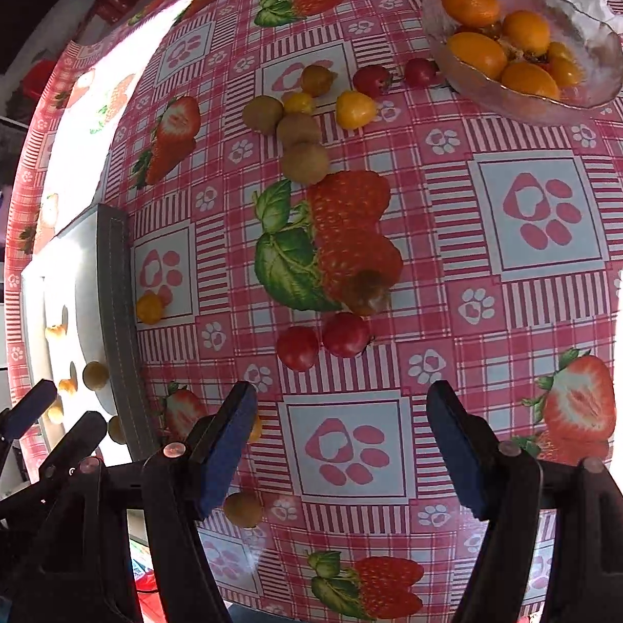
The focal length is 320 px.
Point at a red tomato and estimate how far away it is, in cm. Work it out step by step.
Position in the image: (298, 344)
Opposite edges: (292, 370), (301, 326)
Apparent size = √((301 − 292)² + (370 − 326)²) = 45 px
True size ≈ 2.3 cm
Depth = focal length × true size / apparent size = 320 × 2.3 / 45 = 16.4 cm
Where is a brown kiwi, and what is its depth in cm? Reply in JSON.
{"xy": [298, 126], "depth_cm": 15.7}
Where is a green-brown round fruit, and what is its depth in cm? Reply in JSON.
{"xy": [264, 110], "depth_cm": 16.1}
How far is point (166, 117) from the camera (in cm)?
21.0
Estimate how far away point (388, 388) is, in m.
0.161
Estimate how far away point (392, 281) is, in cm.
16.1
